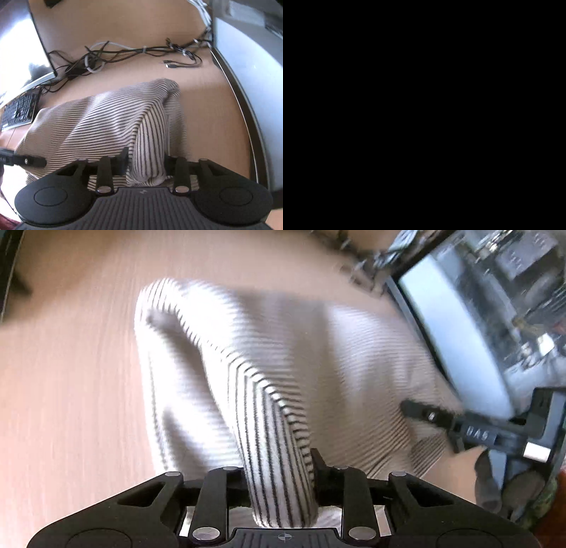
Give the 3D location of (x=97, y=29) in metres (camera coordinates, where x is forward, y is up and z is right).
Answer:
(0.318, 0.278, -0.144)

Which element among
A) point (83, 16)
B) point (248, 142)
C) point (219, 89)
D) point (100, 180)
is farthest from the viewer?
point (83, 16)

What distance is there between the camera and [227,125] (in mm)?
167

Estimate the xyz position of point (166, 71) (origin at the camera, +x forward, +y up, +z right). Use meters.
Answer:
(0.283, 0.109, 0.053)

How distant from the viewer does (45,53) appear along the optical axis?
198mm

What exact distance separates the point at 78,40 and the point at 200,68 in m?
0.388

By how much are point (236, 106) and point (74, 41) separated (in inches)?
19.38

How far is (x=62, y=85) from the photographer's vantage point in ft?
1.285

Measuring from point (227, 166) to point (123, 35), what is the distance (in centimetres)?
40.5

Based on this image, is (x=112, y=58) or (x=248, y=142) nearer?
(x=248, y=142)

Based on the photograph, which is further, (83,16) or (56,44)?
(56,44)

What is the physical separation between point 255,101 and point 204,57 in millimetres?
213

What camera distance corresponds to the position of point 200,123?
183mm

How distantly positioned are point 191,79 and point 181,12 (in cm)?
20.7

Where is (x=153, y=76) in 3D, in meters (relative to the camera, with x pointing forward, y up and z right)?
(0.281, 0.096, 0.022)

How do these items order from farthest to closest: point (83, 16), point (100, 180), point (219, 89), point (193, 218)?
point (83, 16) → point (219, 89) → point (100, 180) → point (193, 218)

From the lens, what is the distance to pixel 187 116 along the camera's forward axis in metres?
0.196

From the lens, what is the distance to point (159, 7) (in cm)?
25.5

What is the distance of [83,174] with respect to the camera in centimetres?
6.8

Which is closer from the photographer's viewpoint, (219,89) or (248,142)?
(248,142)

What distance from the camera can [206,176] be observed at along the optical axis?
0.204 ft

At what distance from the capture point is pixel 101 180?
62 millimetres

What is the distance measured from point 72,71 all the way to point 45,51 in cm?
19.2
